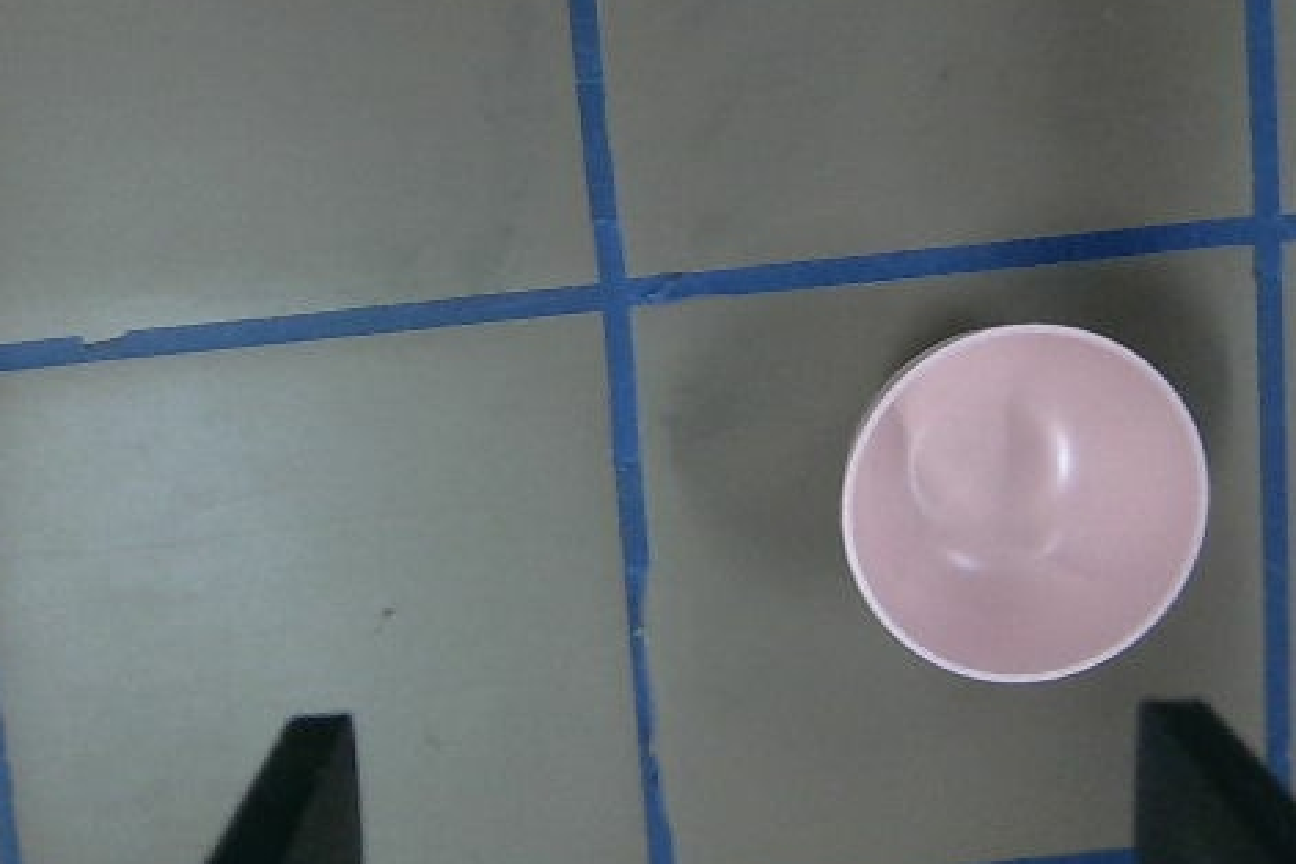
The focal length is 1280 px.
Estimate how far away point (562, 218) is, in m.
0.455
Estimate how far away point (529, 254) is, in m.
0.456
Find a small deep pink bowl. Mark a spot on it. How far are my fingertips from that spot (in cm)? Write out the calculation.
Where the fingertips would meet: at (739, 736), depth ≈ 16.0 cm
Small deep pink bowl: at (1027, 466), depth ≈ 46.8 cm
Forward = object depth - fingertip depth = 46.8 - 16.0 = 30.8 cm
Right of the fingertips ≈ 12.9 cm
Down from the fingertips ≈ 1.2 cm
Distance = √(forward² + right² + down²) = √(30.8² + 12.9² + 1.2²) = 33.4 cm
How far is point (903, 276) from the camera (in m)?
0.461
